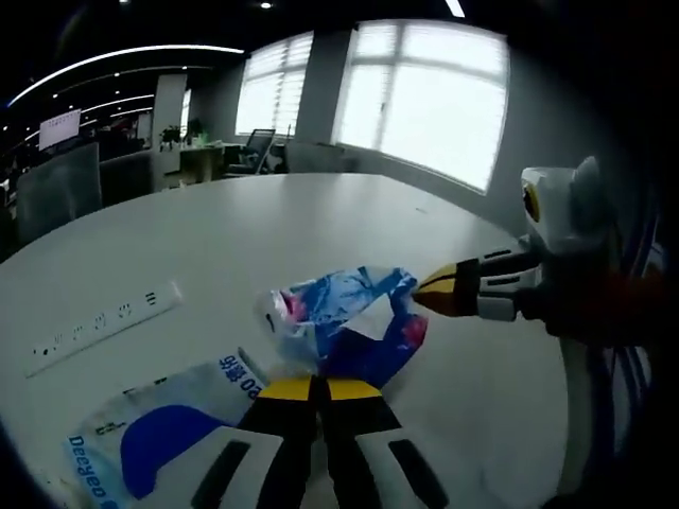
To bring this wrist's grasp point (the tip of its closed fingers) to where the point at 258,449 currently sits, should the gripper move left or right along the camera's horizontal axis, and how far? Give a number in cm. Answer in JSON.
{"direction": "left", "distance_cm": 1.9}

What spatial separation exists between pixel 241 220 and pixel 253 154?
2.369 metres

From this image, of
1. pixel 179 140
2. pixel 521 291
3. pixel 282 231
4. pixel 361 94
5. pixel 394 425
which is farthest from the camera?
pixel 179 140

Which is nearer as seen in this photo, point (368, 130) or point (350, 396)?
point (350, 396)

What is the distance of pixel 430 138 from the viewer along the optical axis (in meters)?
1.744

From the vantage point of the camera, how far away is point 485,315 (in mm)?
137

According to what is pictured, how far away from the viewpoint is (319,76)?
216.3cm

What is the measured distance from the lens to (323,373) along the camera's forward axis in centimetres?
11.1

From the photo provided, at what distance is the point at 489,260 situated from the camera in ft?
0.523

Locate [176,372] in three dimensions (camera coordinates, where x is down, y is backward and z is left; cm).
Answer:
(9.9, -16.4, 14.7)

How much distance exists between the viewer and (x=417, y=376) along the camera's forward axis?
0.203m

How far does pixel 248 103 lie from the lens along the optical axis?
3.199 meters

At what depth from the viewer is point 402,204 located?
0.740 meters

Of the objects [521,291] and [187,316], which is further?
[187,316]

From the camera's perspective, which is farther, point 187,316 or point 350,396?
point 187,316

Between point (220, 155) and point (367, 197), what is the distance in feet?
9.116

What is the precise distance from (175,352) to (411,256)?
0.413m

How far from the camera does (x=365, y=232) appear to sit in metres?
0.475

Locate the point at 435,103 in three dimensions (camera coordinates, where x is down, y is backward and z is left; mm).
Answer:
(-1601, -1543, -1022)

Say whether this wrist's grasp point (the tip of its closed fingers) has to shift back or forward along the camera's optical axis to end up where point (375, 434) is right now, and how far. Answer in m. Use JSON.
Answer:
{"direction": "back", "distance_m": 0.065}

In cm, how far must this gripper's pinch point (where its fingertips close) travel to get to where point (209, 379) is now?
11.6

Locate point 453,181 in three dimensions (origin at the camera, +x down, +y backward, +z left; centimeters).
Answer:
(-80.4, -171.8, -113.5)

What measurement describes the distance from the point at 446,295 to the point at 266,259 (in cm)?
26.5

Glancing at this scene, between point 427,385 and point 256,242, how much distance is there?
1.106 ft

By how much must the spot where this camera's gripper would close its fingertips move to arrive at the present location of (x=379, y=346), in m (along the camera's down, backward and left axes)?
(-0.004, -0.005, -0.033)

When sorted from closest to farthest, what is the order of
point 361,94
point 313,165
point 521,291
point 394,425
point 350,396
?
point 394,425, point 350,396, point 521,291, point 313,165, point 361,94

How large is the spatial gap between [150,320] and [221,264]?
0.462 feet
